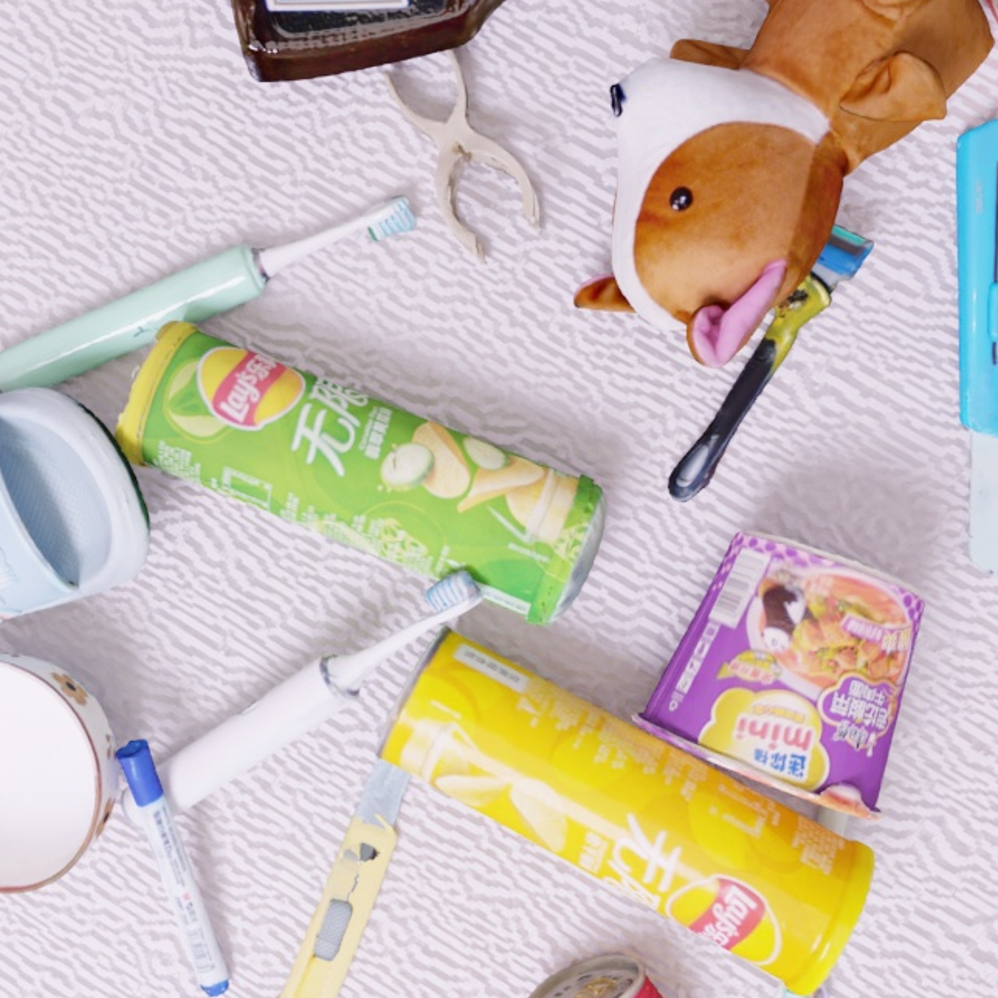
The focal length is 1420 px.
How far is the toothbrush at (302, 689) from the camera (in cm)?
66.1
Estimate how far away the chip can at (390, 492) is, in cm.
65.2
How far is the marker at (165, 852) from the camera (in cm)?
68.9
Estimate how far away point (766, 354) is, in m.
0.635
